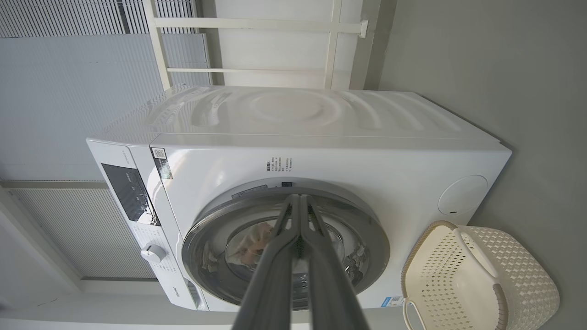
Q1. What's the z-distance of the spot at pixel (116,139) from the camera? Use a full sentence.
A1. The spot at pixel (116,139) lies at roughly 380 mm from the camera.

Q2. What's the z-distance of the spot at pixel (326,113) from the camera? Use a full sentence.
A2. The spot at pixel (326,113) lies at roughly 499 mm from the camera.

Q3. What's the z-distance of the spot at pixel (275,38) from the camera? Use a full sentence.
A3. The spot at pixel (275,38) lies at roughly 962 mm from the camera.

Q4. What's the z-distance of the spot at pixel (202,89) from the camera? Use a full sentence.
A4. The spot at pixel (202,89) lies at roughly 654 mm from the camera.

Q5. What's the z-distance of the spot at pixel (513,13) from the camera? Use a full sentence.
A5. The spot at pixel (513,13) lies at roughly 401 mm from the camera.

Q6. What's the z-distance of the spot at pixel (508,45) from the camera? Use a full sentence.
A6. The spot at pixel (508,45) lies at roughly 416 mm from the camera.

